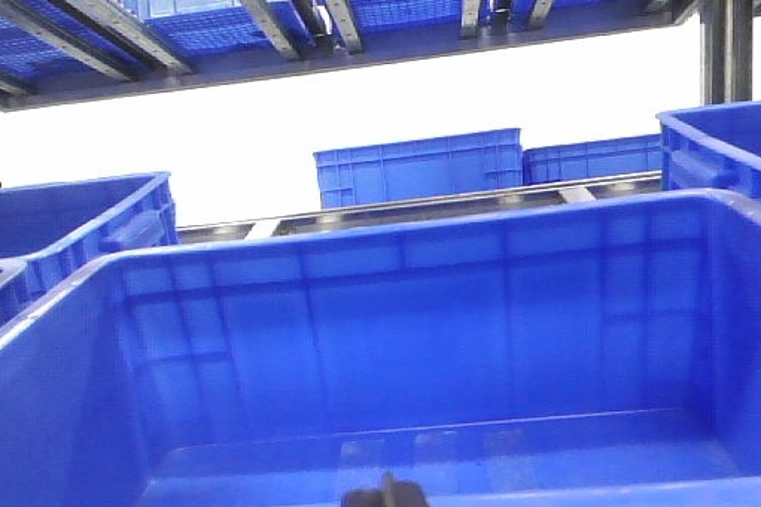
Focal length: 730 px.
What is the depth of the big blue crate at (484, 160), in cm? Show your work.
Actual span ≈ 42.5 cm
Opposite edges: (319, 181), (520, 156)
Span in pixels = √((520 − 319)² + (181 − 156)²) = 203 px
Distance from the camera = focal length × actual span / span in pixels = 730 × 42.5 / 203 = 152.8 cm
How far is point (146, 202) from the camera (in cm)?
74.2
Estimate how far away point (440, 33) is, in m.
2.094
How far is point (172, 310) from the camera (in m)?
0.527
